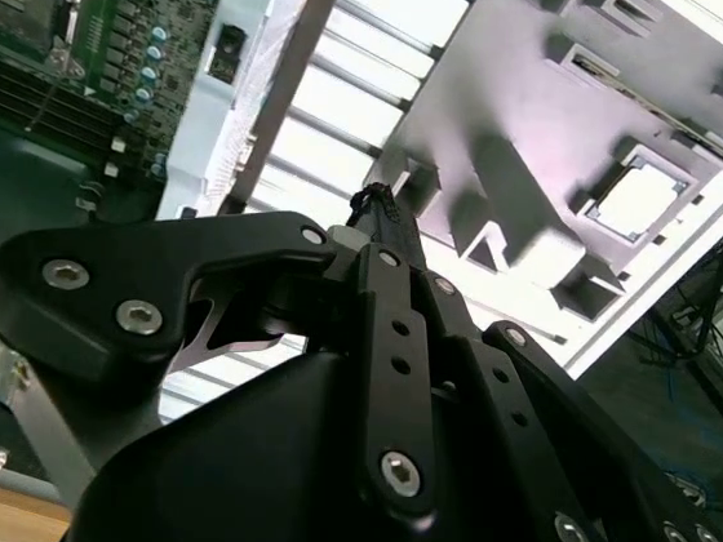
> the depth at the spot at pixel [690, 258]? I need it in millimetres.
about 420 mm
> Is it the case that the spot at pixel [84, 385] is closer to the camera than the spot at pixel [616, 72]?
yep
> Now determine: the spot at pixel [415, 435] or the spot at pixel [488, 174], which is farther from the camera?
the spot at pixel [488, 174]
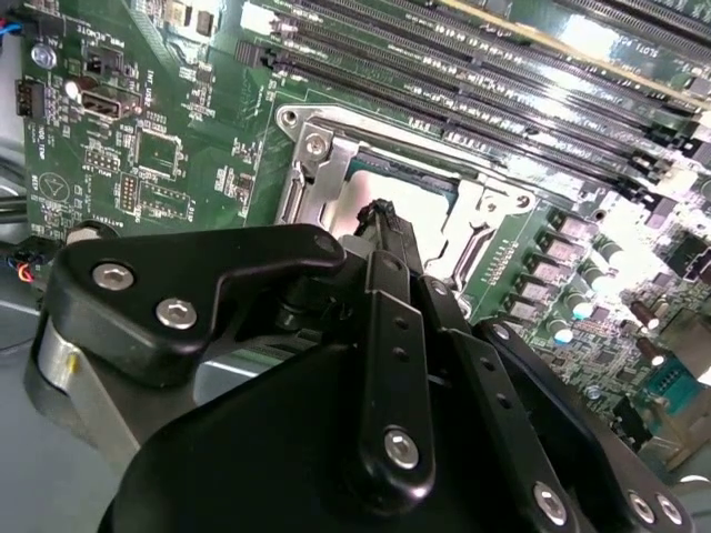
> the depth at the spot at pixel [616, 250]? I need it in millimetres.
about 175 mm
> Is it the case that the spot at pixel [298, 252] is closer to the camera than the spot at pixel [696, 112]?
yep
> Now determine: the spot at pixel [346, 225] or the spot at pixel [117, 375], which is farther from the camera?
the spot at pixel [346, 225]
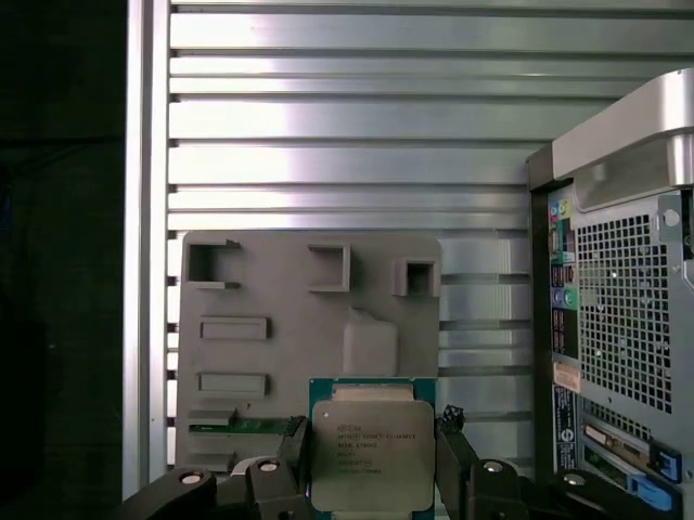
> the depth at the spot at pixel [303, 161]? I need it in millimetres.
about 373 mm
> Is it the case that the spot at pixel [347, 179] is closer to the camera than the spot at pixel [95, 118]?
yep
> Now determine: the spot at pixel [255, 327] or the spot at pixel [604, 329], which is farther from the camera?
the spot at pixel [255, 327]
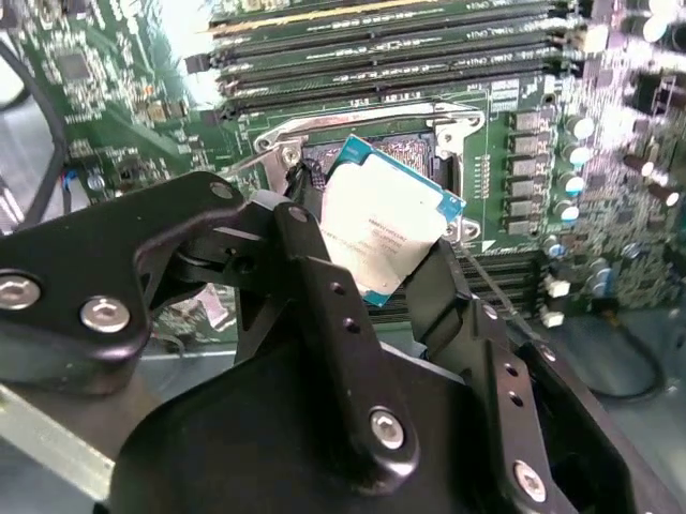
> the depth at the spot at pixel [328, 45]? I need it in millimetres.
about 170 mm
> Is it the case that the spot at pixel [437, 255] is closer to the camera than the spot at pixel [278, 259]?
nope
> Now determine: the spot at pixel [632, 153] or the spot at pixel [187, 464], which is farther from the camera?
the spot at pixel [632, 153]
